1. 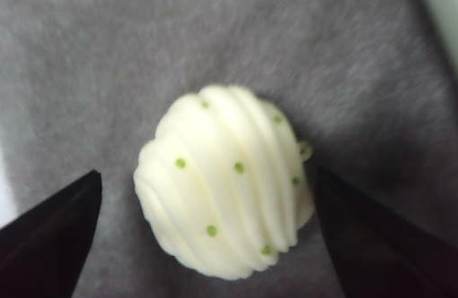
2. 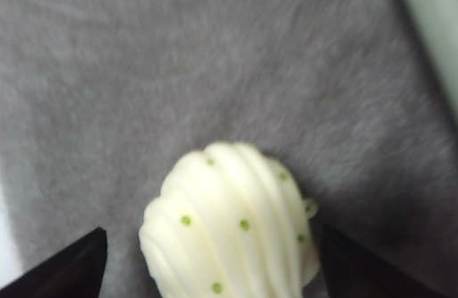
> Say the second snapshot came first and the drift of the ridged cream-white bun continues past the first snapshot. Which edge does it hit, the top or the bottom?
the top
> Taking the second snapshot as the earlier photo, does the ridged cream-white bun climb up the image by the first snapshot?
yes
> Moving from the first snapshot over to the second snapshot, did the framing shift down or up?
up
